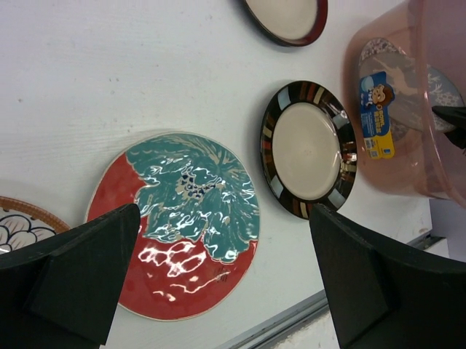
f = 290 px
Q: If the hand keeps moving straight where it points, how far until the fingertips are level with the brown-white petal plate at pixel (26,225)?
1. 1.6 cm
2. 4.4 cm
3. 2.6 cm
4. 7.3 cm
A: 2. 4.4 cm
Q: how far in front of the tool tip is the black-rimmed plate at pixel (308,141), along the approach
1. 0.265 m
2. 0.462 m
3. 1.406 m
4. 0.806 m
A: 1. 0.265 m
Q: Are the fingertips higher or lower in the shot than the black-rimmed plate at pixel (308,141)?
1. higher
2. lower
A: 2. lower
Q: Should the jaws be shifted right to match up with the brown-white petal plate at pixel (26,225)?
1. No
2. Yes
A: 1. No
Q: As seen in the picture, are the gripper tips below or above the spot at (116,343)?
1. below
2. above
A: 2. above
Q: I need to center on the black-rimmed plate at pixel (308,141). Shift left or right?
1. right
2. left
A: 1. right
